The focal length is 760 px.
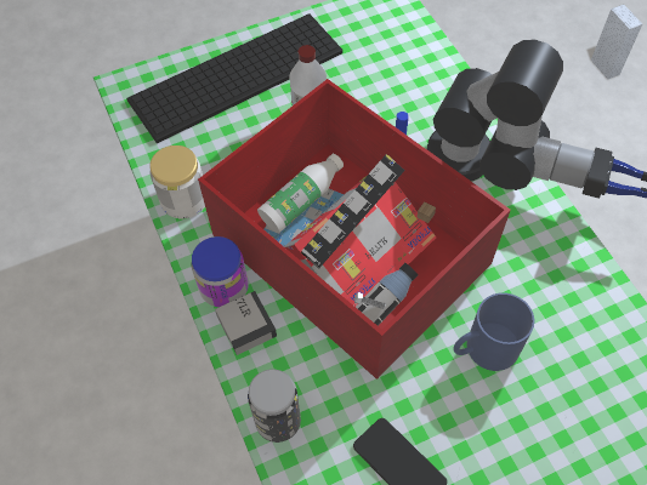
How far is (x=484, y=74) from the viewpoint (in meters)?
1.319

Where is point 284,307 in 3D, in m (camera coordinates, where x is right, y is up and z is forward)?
(-0.067, -0.111, 1.299)

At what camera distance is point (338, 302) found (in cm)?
112.7

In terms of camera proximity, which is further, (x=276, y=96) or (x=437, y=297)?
(x=276, y=96)

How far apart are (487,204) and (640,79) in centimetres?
162.0

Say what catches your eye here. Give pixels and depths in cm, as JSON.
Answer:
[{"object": "keyboard", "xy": [230, 78], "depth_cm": 155.9}, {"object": "box", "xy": [245, 323], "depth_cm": 125.2}, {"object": "jar", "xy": [219, 270], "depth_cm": 121.9}]

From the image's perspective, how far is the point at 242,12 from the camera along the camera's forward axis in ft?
8.993

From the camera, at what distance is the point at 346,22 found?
1.657m

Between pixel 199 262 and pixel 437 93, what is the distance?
629mm

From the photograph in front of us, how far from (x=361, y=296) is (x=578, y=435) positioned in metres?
0.403

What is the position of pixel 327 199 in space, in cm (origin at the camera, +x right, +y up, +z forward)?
(0.7, 7.8, 138.2)

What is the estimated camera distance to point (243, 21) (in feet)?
8.920

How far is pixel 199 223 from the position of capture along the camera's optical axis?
1392 millimetres

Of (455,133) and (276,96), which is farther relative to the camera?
(276,96)

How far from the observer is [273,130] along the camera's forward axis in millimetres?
1301

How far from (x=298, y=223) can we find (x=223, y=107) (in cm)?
32.4

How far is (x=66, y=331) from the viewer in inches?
82.44

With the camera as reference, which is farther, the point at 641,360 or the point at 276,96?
the point at 276,96
